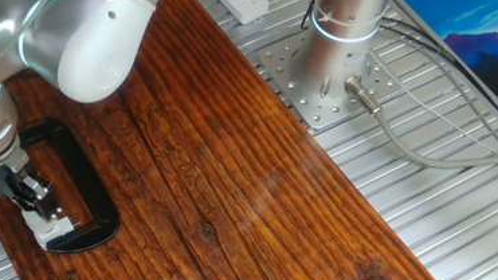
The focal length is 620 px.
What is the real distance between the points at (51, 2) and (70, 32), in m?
0.045
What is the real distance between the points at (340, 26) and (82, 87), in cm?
61.1
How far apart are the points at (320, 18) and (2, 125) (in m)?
0.625
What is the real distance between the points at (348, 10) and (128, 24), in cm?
55.1
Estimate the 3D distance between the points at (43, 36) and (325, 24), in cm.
62.9
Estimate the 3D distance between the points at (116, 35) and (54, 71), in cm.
7.2
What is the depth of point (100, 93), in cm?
64.8
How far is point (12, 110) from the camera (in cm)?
75.2
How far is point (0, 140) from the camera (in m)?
0.744
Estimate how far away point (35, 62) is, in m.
0.636
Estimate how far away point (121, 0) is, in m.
0.604
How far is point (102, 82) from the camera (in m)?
0.638
